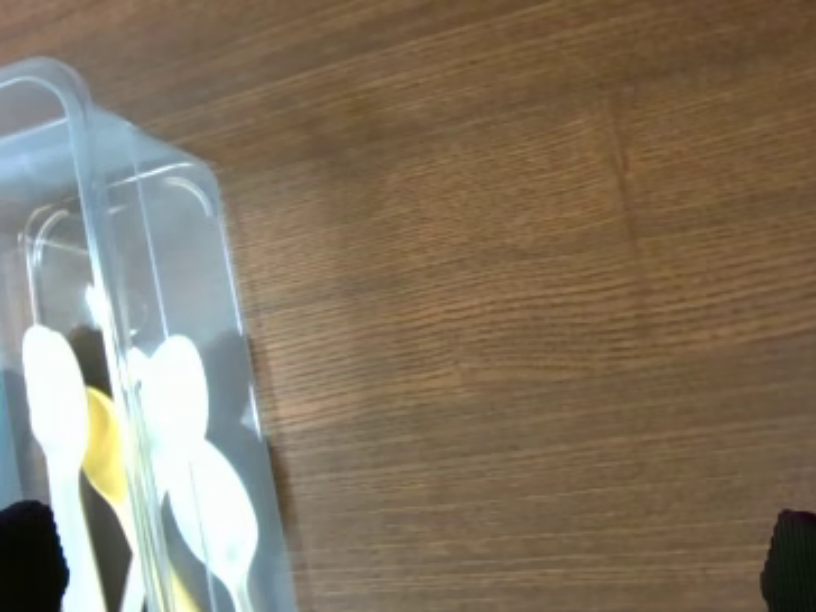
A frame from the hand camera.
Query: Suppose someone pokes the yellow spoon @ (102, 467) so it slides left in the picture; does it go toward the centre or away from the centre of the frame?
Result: away from the centre
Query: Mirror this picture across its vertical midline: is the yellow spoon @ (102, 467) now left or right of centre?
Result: right
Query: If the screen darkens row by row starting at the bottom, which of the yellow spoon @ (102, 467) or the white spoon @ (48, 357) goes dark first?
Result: the yellow spoon
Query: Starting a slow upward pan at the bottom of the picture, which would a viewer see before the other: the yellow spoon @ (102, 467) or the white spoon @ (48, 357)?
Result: the yellow spoon
